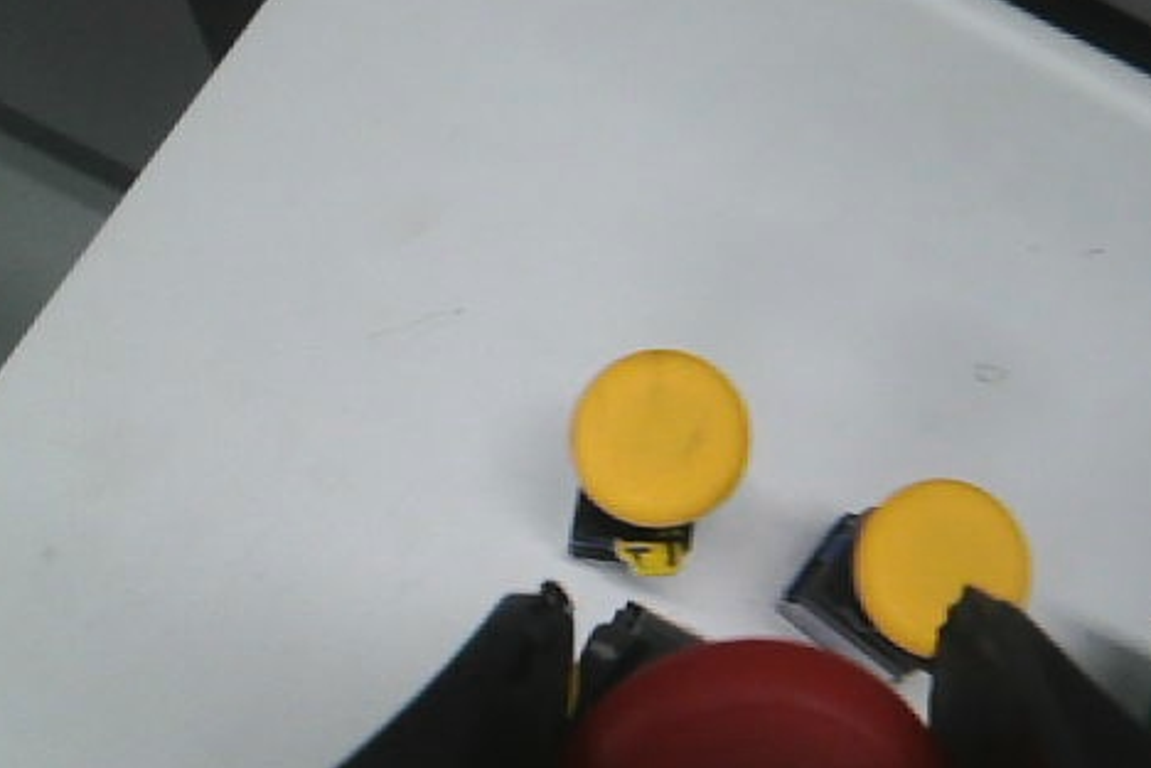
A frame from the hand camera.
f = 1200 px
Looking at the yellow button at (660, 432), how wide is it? 0.04 m
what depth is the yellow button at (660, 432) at 0.24 m
